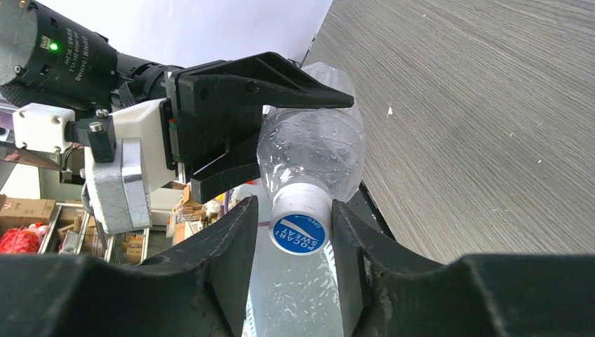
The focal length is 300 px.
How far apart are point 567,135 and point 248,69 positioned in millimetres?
255

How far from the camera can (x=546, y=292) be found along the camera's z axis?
3.1 centimetres

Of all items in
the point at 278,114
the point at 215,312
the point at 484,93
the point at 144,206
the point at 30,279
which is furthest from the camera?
the point at 484,93

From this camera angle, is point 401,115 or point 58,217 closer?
point 401,115

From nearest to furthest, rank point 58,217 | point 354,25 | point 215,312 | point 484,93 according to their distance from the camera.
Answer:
point 215,312, point 484,93, point 354,25, point 58,217

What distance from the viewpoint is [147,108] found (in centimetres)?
18.3

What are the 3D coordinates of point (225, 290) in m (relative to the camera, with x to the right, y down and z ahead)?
(-0.020, 0.032, 0.081)

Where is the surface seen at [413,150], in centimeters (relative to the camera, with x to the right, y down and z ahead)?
(14.1, -2.3, 37.4)

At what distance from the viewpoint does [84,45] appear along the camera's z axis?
197 mm

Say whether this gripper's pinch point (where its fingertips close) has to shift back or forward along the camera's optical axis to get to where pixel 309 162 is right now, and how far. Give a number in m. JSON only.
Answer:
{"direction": "forward", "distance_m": 0.023}

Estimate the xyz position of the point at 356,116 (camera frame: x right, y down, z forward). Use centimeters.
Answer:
(4.2, -3.9, 22.4)

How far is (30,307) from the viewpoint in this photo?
1.18 inches

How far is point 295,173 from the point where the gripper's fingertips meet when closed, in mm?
24

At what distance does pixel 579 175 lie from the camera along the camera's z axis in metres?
0.230

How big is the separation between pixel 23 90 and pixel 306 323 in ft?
1.615

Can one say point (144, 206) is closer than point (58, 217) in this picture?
Yes

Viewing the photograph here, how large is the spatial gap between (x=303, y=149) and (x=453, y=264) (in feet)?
0.475

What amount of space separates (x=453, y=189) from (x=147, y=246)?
14.082 ft

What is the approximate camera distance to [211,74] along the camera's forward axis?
7.32 inches

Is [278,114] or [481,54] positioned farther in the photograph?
[481,54]

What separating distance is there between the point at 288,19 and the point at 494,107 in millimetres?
520

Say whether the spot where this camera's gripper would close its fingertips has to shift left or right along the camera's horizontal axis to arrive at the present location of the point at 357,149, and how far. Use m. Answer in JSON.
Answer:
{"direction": "right", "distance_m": 0.039}

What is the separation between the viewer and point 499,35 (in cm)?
29.8

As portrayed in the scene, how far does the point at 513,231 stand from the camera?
10.36 inches

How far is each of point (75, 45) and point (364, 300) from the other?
8.93 inches

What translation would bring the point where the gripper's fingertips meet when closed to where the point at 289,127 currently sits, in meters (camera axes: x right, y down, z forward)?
(-0.003, -0.043, 0.038)

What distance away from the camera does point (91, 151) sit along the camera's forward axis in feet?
0.468
